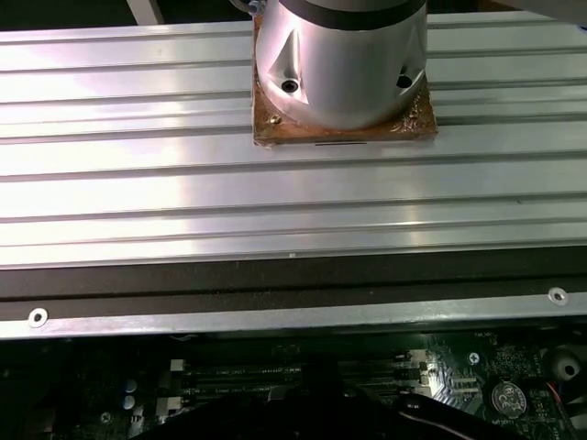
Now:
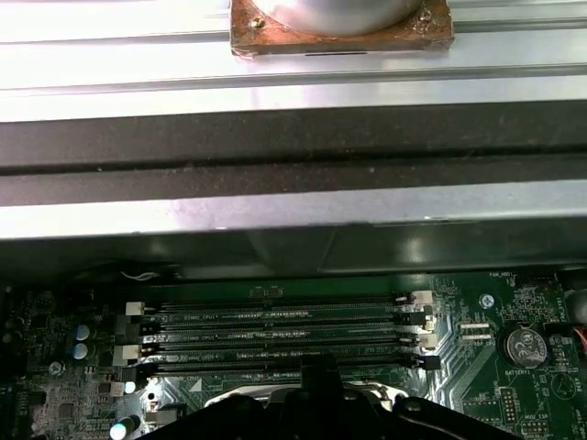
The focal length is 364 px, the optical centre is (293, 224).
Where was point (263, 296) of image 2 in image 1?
[283, 354]
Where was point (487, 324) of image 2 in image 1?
[474, 379]
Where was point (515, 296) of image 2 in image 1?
[498, 353]
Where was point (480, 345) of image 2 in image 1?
[469, 397]
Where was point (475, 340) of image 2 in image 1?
[465, 393]
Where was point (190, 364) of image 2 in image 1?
hidden
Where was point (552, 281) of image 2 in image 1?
[529, 341]
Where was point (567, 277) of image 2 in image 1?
[541, 337]
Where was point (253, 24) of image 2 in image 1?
[272, 121]
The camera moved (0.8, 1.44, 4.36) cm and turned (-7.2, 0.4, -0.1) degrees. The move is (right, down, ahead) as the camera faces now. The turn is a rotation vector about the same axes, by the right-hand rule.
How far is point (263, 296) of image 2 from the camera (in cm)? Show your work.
Same point in image 1: (283, 354)
Lens distortion: small
With the camera's turn undone = (283, 354) rotated by (7.2, -0.4, 0.1) degrees = (281, 304)
Shift in x = 281 - 263 = 18 px
Pixels from centre = 281 - 293 = -12 px
Depth = (focal length * move right - pixels from centre * move ahead) / shift = (364 * 0.8 - (-12) * 4.36) / 18 = (291.2 - (-52.32)) / 18 = 343.52 / 18 = 19.1 cm
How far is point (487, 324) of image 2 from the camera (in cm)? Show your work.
Same point in image 1: (474, 379)
Lens distortion: small
With the camera's turn undone = (474, 379) rotated by (7.2, -0.4, 0.1) degrees = (463, 327)
Shift in x = 463 - 487 = -24 px
Pixels from centre = 463 - 293 = 170 px
Depth = (focal length * move right - pixels from centre * move ahead) / shift = (364 * 0.8 - 170 * 4.36) / (-24) = (291.2 - 741.2) / (-24) = -450 / (-24) = 18.8 cm
